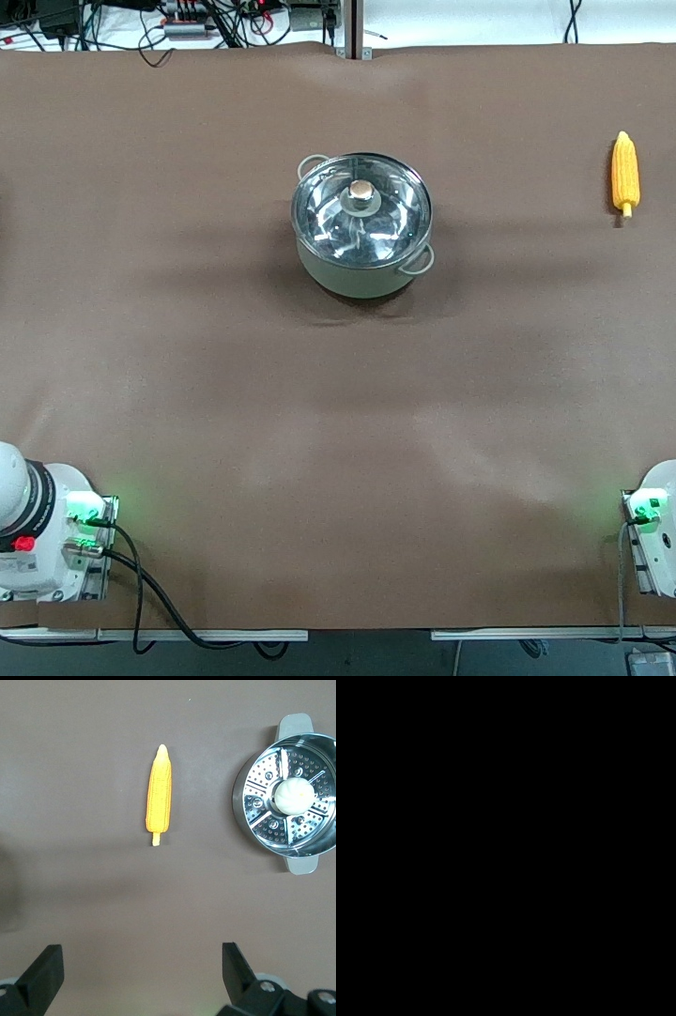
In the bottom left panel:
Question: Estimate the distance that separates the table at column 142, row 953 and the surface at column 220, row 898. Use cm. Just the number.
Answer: 23.0

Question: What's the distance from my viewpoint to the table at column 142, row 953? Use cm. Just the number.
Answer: 65.1

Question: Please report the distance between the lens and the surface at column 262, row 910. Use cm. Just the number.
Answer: 64.0

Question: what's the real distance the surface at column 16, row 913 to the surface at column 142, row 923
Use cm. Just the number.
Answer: 30.1

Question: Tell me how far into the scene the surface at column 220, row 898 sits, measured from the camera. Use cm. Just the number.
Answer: 63.3

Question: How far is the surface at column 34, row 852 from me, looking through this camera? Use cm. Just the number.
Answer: 60.5

